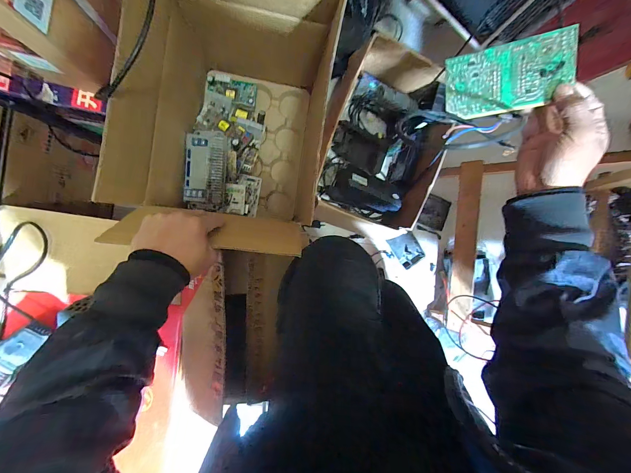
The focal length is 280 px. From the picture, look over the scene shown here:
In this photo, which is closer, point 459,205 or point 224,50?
point 224,50

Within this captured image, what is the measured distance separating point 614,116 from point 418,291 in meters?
0.70

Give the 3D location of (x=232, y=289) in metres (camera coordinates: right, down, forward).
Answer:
(-0.141, 0.090, 0.483)

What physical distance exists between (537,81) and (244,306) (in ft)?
1.71

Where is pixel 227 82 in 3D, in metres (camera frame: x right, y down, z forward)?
(-0.221, -0.387, 0.706)

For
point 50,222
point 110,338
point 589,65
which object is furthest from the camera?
point 589,65

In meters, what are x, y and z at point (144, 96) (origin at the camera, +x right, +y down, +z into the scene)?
(-0.255, -0.210, 0.420)

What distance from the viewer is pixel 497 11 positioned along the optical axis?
1.825 feet

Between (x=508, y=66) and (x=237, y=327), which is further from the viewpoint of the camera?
(x=237, y=327)

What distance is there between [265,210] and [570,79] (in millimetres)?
624

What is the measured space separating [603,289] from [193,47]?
0.78 m

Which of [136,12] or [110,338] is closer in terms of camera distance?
[110,338]

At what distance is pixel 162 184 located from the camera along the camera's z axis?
555mm

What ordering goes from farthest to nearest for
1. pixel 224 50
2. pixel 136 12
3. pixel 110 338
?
pixel 224 50, pixel 136 12, pixel 110 338

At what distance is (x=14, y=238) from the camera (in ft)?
1.46

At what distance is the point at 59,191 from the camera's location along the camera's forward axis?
55.5cm

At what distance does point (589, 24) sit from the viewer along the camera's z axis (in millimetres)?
717

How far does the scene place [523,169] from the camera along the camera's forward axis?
14.66 inches

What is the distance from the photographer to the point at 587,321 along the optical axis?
0.29 m

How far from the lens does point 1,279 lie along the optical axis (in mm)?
455

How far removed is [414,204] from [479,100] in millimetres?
372

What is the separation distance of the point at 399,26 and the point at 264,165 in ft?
1.80

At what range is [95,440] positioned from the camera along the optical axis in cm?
22.5
